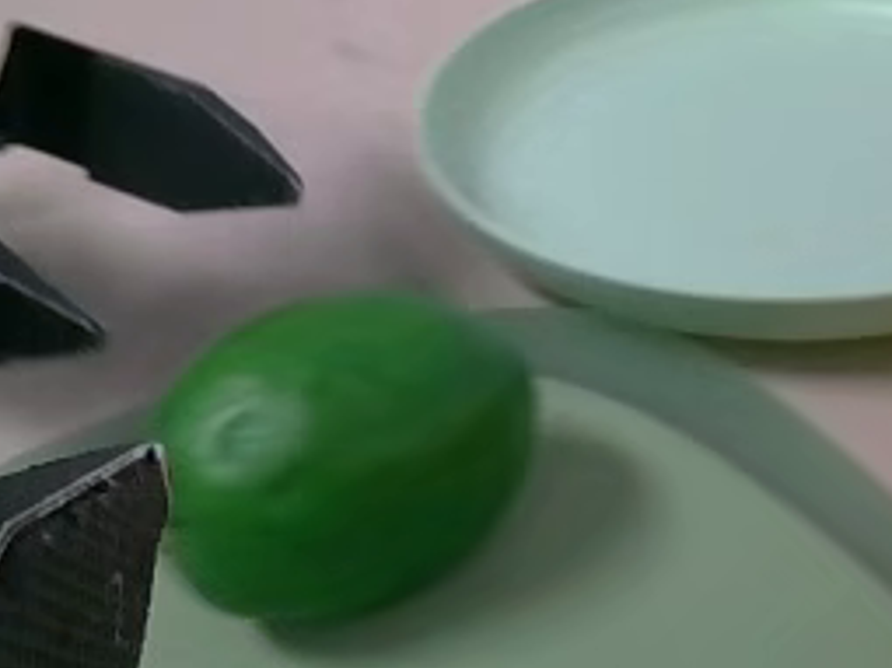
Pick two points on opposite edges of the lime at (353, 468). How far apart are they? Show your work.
True size ≈ 5.5 cm
Edge pixels: (332, 300), (371, 612)
Size in the image = √((371 − 332)² + (612 − 300)²) = 314 px
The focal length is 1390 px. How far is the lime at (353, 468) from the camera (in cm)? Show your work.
Distance = focal length × true size / size in the image = 1390 × 5.5 / 314 = 24.3 cm
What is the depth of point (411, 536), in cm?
23.5
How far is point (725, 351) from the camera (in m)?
0.305
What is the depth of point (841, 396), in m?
0.289
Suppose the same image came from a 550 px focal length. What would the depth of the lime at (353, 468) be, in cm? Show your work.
Distance = focal length × true size / size in the image = 550 × 5.5 / 314 = 9.6 cm
